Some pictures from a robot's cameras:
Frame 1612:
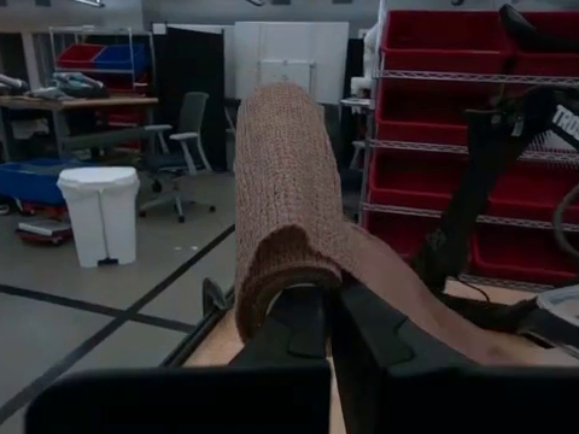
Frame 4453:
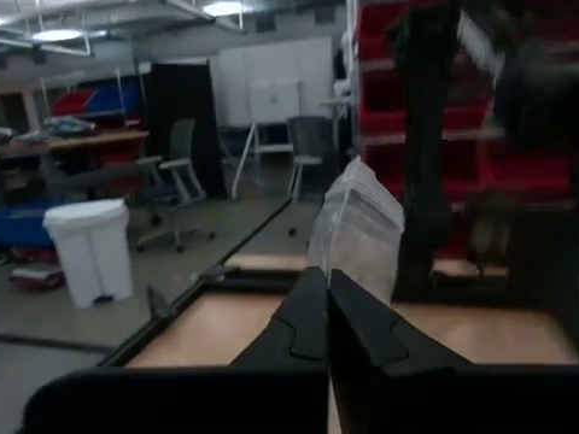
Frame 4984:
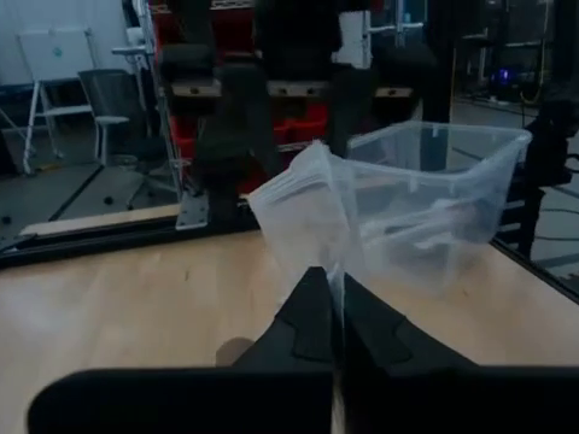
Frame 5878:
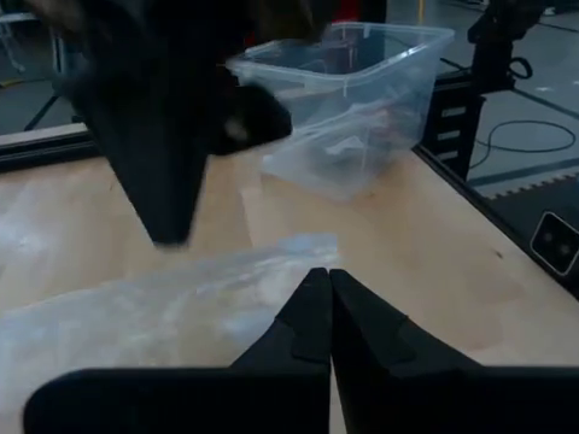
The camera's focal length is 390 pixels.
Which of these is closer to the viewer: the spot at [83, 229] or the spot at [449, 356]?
The spot at [449, 356]
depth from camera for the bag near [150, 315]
34cm
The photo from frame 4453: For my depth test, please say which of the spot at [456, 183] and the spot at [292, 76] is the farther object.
The spot at [292, 76]
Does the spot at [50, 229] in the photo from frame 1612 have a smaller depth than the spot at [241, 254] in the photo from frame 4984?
No
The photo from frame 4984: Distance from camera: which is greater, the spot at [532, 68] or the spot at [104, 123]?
The spot at [532, 68]
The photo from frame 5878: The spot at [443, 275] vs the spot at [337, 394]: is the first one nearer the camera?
No
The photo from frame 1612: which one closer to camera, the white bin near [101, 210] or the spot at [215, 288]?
The spot at [215, 288]
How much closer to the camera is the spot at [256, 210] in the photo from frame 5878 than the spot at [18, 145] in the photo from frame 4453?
267cm
